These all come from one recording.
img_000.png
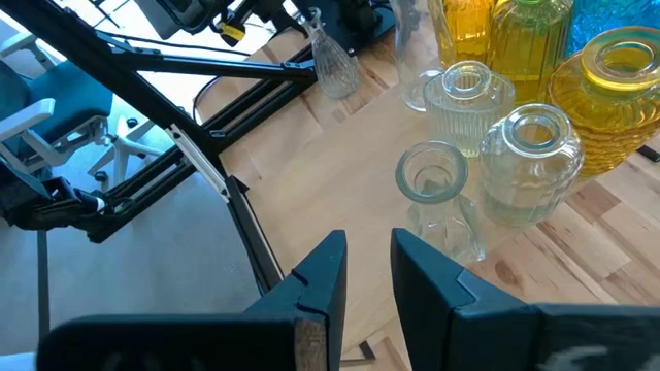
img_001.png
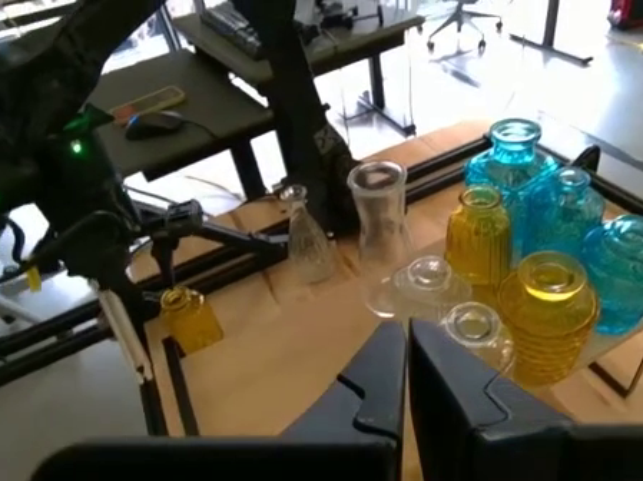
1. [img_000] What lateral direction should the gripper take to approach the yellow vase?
Right.
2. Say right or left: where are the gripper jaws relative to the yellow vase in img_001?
Left.
